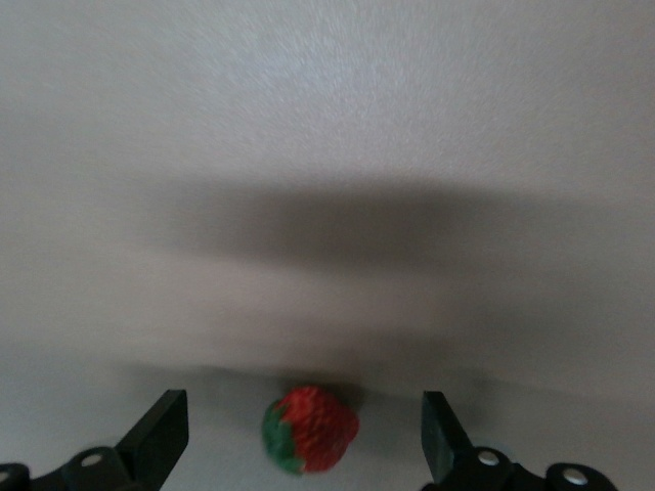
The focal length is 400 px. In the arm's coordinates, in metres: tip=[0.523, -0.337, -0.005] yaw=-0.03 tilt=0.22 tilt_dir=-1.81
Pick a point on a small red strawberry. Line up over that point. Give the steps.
Small red strawberry: pixel (308, 429)
Going straight down, the gripper lands at: (305, 399)
Offset right in the picture: about 0.003 m
Offset up in the picture: about 0.004 m
Picture right, in the arm's axes = (cos(yaw), sin(yaw)) = (cos(-0.03), sin(-0.03)) = (1.000, -0.030)
Picture up, in the arm's axes = (-sin(yaw), cos(yaw)) = (0.030, 1.000)
Move = offset right * picture right + offset up * picture up = 0.003 * (1.000, -0.030) + 0.004 * (0.030, 1.000) = (0.003, 0.004) m
Target = tip + move = (0.523, -0.337) + (0.003, 0.004) = (0.526, -0.333) m
Distance to move = sqrt(0.003^2 + 0.004^2) = 0.005 m
Lined up before the move (within 0.02 m)? 0.005 < 0.02, so yes
